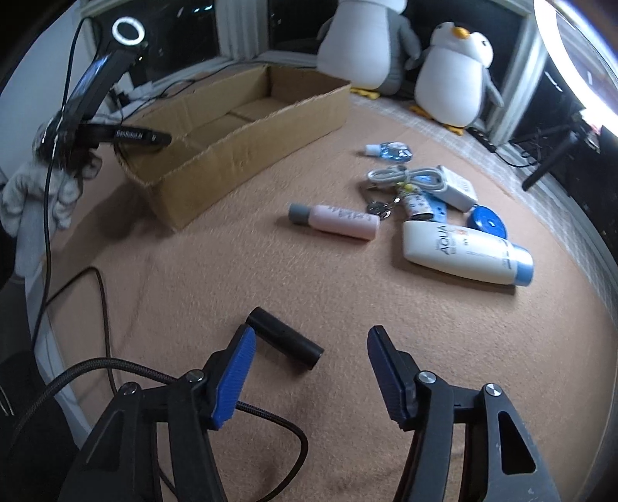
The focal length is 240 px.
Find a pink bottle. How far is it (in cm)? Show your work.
Position in the image: (334, 220)
Edge pixels: (288, 211), (378, 229)
Span in pixels = √((378 - 288)² + (229 - 211)²) = 92 px
True span ≈ 7.2 cm
Depth = focal length × true span / span in pixels = 240 × 7.2 / 92 = 18.8 cm
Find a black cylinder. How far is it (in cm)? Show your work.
Position in the image: (286, 338)
Edge pixels: (248, 315), (318, 361)
Span in pixels = √((318 - 248)² + (361 - 315)²) = 84 px
True span ≈ 5.2 cm
Depth = focal length × true span / span in pixels = 240 × 5.2 / 84 = 14.9 cm
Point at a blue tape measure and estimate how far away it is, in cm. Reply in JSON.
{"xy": [489, 222], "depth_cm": 19.6}
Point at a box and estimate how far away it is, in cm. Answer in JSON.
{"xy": [247, 128], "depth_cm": 16.1}
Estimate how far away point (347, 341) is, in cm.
15.5
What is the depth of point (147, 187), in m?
0.138
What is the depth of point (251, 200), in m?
0.210
